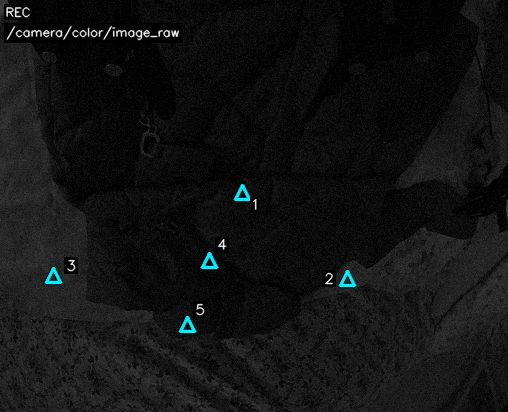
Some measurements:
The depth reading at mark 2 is 54.6 centimeters.
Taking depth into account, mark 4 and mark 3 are 26.4 centimeters apart.
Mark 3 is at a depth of 26.5 centimeters.
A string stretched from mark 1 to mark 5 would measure 25.4 centimeters.
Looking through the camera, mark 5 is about 34.4 centimeters away.
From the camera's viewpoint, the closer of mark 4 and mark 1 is mark 1.
